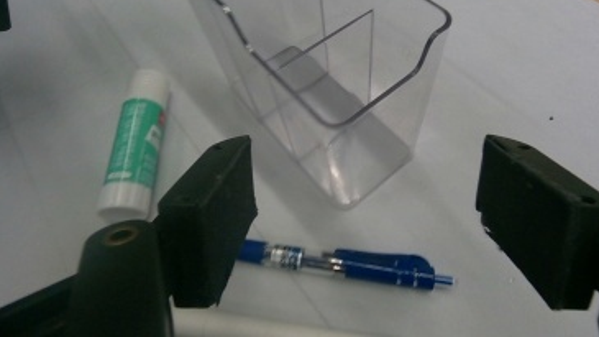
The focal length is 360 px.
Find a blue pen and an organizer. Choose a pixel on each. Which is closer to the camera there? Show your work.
Blue pen: pixel (402, 270), depth ≈ 17.2 cm
Organizer: pixel (314, 81), depth ≈ 25.0 cm
Comparison: 17.2 < 25.0
Answer: blue pen
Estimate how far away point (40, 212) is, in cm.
21.1
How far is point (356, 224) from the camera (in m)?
0.195
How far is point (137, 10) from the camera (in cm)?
30.4
